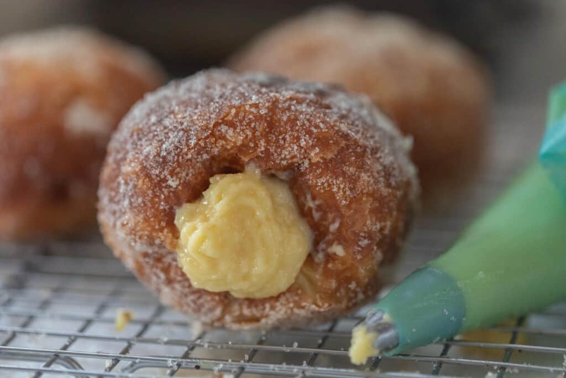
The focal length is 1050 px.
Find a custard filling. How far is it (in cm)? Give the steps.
Location: (242, 236)
Edges: (178, 243), (309, 229)
Span in the image = sqrt((309 - 178)**2 + (243 - 229)**2) = 132 px
True span ~ 3.1 cm
Depth = focal length * true span / span in the image = 1050 * 3.1 / 132 = 24.7 cm
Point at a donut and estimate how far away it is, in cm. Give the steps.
Location: (257, 198)
Edges: (98, 190), (413, 208)
Span in the image = sqrt((413 - 98)**2 + (208 - 190)**2) = 316 px
True span ~ 7.5 cm
Depth = focal length * true span / span in the image = 1050 * 7.5 / 316 = 24.9 cm
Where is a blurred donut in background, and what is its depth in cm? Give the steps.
Location: (391, 81)
Edges: (277, 25), (483, 131)
Span in the image = sqrt((483 - 277)**2 + (131 - 25)**2) = 232 px
True span ~ 7.9 cm
Depth = focal length * true span / span in the image = 1050 * 7.9 / 232 = 35.8 cm
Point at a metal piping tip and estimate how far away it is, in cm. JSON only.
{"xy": [382, 331], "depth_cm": 23.9}
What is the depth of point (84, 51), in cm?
36.9
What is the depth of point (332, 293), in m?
0.25
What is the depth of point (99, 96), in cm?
34.9
